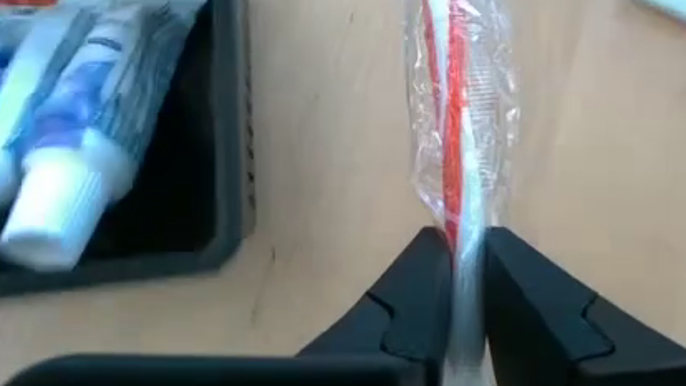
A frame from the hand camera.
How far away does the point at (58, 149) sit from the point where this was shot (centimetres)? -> 12.7 centimetres from the camera.
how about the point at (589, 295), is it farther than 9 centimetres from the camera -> no
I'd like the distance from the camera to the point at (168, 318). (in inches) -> 6.4 inches.
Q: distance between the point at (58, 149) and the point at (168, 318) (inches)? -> About 2.4 inches.
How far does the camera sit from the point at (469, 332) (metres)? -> It's roughly 0.094 metres from the lens.
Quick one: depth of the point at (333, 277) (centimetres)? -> Its depth is about 15.7 centimetres.
